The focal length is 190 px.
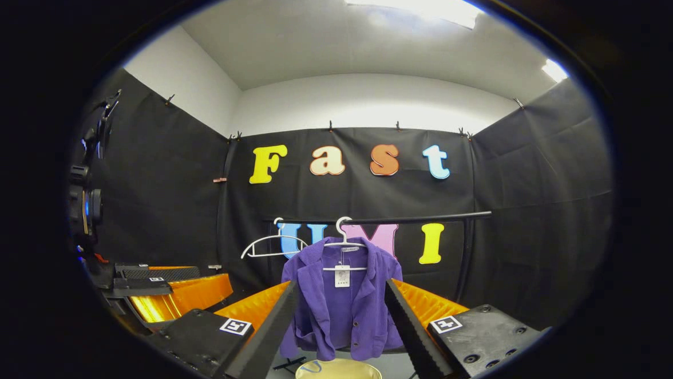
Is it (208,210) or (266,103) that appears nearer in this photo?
(208,210)

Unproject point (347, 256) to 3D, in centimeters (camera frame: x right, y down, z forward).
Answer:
(3.5, 25.0, 56.9)

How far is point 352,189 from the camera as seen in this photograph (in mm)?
1145

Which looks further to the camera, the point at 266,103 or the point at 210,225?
the point at 266,103

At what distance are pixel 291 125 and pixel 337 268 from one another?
1.547 metres

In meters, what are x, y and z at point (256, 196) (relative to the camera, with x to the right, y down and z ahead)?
(-0.549, 0.051, 1.164)

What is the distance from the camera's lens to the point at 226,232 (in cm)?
109.4

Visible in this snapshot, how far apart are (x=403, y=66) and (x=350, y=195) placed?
6.751 ft

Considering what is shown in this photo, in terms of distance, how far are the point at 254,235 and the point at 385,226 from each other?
2.786ft

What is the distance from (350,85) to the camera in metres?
1.783

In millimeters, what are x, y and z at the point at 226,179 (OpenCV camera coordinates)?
(-823, -95, 1199)

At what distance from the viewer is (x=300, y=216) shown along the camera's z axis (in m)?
1.114

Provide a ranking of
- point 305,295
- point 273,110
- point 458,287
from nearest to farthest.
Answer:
point 305,295, point 458,287, point 273,110

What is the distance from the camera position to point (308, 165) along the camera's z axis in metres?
1.204

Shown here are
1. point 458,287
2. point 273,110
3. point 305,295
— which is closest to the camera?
point 305,295

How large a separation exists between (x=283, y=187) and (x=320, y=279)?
802 mm

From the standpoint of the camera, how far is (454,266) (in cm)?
92.6

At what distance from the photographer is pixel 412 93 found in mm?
1716

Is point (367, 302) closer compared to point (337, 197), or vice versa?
point (367, 302)

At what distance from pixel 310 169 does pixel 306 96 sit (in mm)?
1169

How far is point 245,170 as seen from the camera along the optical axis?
3.995 ft

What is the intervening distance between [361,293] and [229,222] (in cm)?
105.6

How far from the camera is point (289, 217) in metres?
1.118
